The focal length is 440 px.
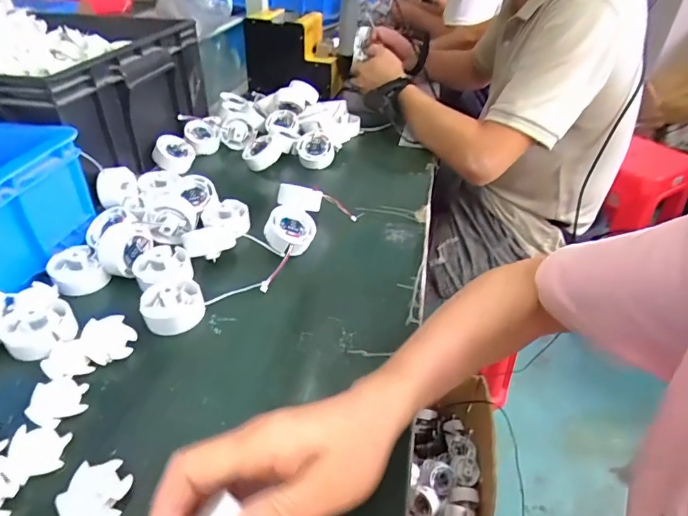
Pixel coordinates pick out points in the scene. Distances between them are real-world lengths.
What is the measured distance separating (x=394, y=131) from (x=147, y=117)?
405mm

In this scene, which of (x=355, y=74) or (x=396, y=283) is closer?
(x=396, y=283)

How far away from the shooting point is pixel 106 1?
1.602m

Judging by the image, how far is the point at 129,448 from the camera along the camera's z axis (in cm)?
31.9

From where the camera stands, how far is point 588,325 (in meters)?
0.314

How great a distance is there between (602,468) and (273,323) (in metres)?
1.059

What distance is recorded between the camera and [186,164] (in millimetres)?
646

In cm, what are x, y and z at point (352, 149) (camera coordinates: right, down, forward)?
(1.4, -17.9, 72.2)

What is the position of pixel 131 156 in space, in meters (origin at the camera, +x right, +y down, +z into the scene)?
(-0.287, -0.137, 0.594)

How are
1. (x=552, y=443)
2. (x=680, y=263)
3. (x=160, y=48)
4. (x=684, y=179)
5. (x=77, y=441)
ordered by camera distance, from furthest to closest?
(x=684, y=179) → (x=552, y=443) → (x=160, y=48) → (x=77, y=441) → (x=680, y=263)

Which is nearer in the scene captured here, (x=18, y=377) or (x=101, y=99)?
(x=18, y=377)

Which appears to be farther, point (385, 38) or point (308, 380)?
point (385, 38)

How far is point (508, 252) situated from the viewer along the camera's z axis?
0.873m

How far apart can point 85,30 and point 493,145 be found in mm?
671

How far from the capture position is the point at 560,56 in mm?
624

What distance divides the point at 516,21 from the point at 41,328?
0.816 meters

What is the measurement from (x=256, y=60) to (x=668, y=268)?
81.6 centimetres

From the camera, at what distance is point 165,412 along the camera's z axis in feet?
1.127

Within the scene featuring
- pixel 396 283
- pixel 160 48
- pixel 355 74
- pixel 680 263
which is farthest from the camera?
pixel 355 74

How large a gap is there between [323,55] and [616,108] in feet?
1.766

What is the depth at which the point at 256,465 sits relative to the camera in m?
0.211

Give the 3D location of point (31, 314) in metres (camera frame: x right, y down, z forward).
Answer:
(-0.273, 0.050, 0.385)

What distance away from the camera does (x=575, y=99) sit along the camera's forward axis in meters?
0.660
